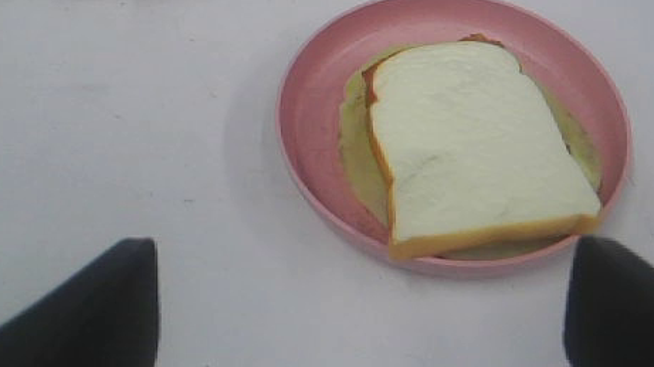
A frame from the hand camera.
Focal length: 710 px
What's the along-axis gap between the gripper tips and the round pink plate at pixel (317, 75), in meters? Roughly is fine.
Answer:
~0.34 m
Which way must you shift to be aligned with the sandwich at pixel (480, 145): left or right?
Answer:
right
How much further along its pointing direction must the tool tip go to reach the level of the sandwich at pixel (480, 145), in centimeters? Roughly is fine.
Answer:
~24 cm
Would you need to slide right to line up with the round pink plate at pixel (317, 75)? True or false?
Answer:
false
